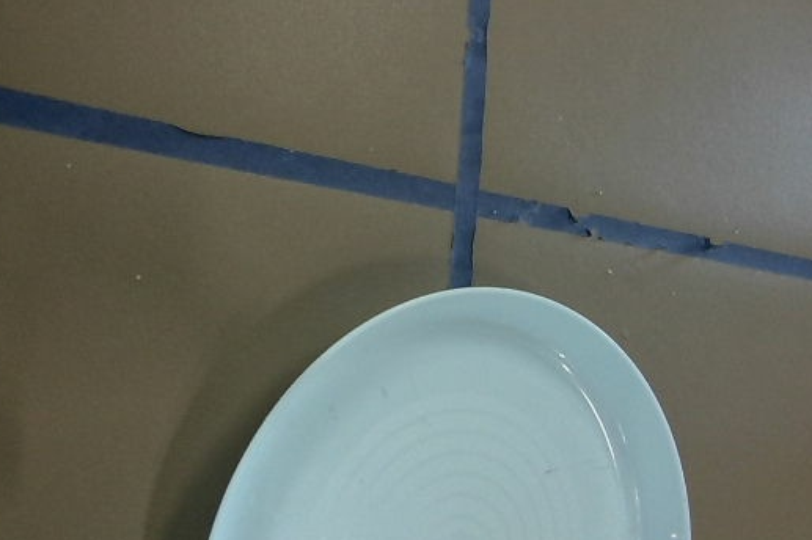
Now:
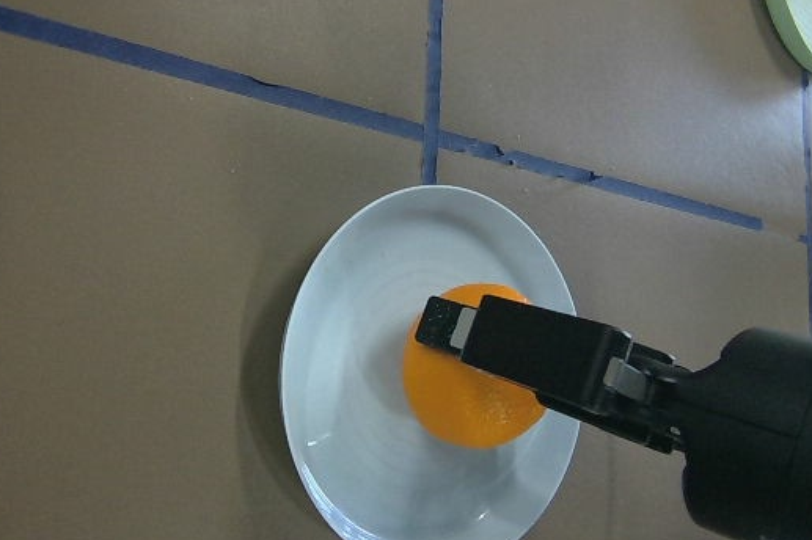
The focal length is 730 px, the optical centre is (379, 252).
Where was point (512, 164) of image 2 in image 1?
[590, 234]
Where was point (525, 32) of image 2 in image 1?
[614, 38]
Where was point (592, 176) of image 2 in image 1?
[707, 244]
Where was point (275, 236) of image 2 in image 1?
[209, 374]
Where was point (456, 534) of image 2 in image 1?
out of view
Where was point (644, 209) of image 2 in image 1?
[780, 286]
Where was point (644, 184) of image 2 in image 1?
[781, 250]
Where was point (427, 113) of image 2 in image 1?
[462, 166]
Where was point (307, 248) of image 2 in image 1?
[261, 389]
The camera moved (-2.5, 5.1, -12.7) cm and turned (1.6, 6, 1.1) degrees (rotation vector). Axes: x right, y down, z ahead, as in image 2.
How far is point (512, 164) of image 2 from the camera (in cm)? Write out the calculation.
In image 1: (590, 234)
Lens distortion: small
Corrected for the turn = (590, 234) rotated by (-1.6, -6, -1.1) degrees = (509, 251)
Disparity in y = 251 - 164 = 87 px
Pixels from centre = 251 - 252 = -1 px
Depth = (focal length · move down - pixels from centre · move ahead) / disparity = (730 · 5.1 - (-1) · (-12.7)) / 87 = (3723 - 12.7) / 87 = 3710.3 / 87 = 42.6 cm
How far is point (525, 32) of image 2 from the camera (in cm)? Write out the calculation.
In image 1: (614, 38)
Lens distortion: small
Corrected for the turn = (614, 38) rotated by (-1.6, -6, -1.1) degrees = (527, 62)
Disparity in y = 62 - 32 = 30 px
Pixels from centre = 62 - 252 = -190 px
Depth = (focal length · move down - pixels from centre · move ahead) / disparity = (730 · 5.1 - (-190) · (-12.7)) / 30 = (3723 - 2413) / 30 = 1310 / 30 = 43.7 cm
